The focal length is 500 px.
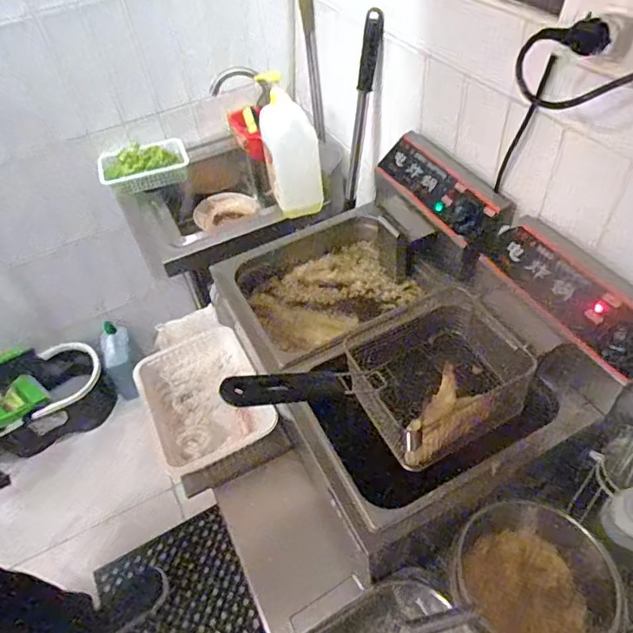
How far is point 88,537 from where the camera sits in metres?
1.809

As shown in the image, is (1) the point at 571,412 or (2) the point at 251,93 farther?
(2) the point at 251,93

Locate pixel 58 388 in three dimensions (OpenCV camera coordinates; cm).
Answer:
(-107.3, 30.0, 209.7)

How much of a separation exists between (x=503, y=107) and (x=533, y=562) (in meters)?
0.634

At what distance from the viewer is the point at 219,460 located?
0.847m

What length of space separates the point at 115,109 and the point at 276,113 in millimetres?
561

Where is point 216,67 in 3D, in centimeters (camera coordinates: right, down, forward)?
(-29.3, -73.3, 148.3)

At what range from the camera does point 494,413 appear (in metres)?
0.661

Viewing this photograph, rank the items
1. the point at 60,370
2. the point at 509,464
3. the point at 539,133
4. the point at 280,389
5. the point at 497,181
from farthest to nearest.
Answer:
1. the point at 60,370
2. the point at 497,181
3. the point at 539,133
4. the point at 509,464
5. the point at 280,389

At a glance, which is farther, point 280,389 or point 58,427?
point 58,427

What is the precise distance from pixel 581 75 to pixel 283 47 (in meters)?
1.090

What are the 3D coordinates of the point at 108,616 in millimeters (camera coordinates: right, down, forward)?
(-622, 896, 1496)

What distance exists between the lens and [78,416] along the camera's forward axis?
197.2 centimetres

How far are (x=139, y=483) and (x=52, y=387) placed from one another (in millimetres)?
587

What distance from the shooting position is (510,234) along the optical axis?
2.449 ft

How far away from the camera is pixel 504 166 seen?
0.773 metres

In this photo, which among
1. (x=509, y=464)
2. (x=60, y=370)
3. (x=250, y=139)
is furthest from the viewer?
(x=60, y=370)

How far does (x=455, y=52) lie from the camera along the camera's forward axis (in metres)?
0.765

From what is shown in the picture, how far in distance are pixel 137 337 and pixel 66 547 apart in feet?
2.622

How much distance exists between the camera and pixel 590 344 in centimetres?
64.3

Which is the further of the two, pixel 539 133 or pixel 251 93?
pixel 251 93

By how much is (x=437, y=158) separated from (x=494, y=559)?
25.01 inches

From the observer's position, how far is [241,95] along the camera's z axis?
1.443 metres
